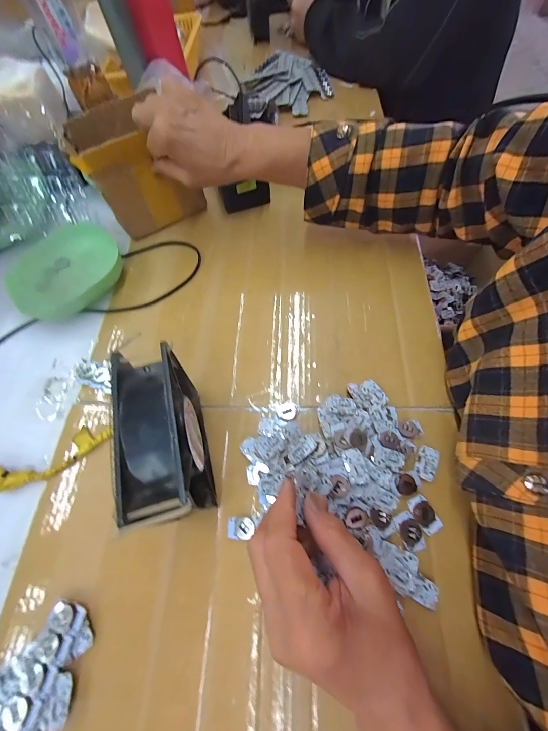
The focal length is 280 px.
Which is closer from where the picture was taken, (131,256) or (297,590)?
(297,590)

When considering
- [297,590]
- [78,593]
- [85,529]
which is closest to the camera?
[297,590]

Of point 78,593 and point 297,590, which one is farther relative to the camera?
point 78,593

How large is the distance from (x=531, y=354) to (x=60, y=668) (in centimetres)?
43.6

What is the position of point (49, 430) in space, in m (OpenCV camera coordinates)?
(-0.247, 0.072, 0.310)

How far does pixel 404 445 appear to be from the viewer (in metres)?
0.27

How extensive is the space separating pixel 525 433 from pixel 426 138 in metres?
0.28

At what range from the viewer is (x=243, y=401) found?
311 mm

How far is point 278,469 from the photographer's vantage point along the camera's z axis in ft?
0.87

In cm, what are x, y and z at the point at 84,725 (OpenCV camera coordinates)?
(-14.2, 27.0, 21.1)

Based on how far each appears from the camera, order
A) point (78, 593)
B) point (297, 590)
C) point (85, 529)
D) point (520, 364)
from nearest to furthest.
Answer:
point (297, 590), point (520, 364), point (78, 593), point (85, 529)

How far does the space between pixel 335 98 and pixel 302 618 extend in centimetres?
79.8

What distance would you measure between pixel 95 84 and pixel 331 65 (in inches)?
18.26

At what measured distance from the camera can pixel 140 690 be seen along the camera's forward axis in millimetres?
233

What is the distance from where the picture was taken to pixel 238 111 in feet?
1.51

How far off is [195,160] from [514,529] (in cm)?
42.5

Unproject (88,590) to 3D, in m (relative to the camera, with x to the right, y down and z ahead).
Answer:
(-0.164, 0.199, 0.250)

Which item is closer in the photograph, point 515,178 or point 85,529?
point 515,178

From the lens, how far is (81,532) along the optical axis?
27.0 cm

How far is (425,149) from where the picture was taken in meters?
0.28

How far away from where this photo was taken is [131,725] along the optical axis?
0.22 metres

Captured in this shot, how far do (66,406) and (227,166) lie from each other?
1.054 ft

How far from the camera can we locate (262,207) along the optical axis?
1.430 ft
